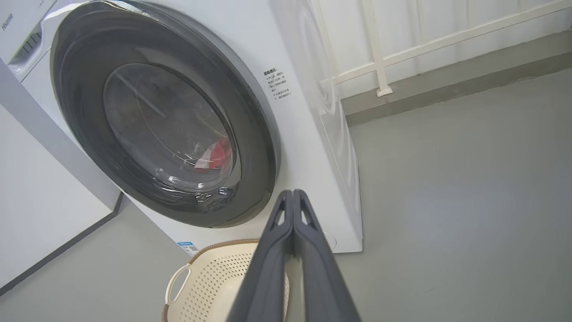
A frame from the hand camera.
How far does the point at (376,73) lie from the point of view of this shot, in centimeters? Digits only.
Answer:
97
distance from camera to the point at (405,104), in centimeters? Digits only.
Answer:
93
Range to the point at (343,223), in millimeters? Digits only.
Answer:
472
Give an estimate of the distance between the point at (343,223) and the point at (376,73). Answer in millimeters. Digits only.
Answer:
776
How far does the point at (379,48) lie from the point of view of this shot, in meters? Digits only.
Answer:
0.89
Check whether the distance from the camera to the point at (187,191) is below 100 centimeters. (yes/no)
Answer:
yes
